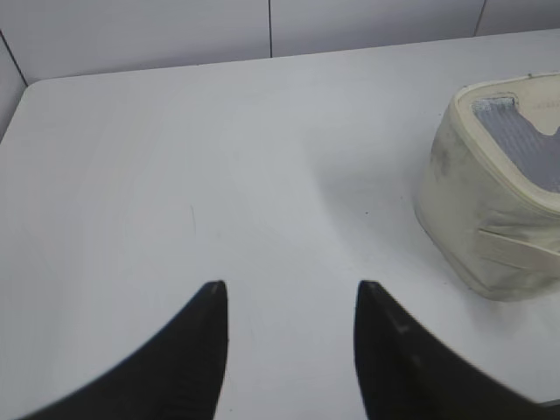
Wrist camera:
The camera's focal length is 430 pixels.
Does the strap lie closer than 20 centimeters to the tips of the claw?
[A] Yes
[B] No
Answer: [B]
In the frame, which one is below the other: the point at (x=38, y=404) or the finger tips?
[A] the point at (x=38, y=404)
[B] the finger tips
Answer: [A]
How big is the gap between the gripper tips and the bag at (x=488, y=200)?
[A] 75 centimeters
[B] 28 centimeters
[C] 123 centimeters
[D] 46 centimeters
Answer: [B]
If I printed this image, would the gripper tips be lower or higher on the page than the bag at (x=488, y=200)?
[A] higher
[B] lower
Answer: [B]
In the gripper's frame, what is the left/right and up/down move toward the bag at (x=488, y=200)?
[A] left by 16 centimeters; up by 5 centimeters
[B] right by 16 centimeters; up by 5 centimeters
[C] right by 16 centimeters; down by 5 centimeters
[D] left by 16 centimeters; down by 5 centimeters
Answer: [C]
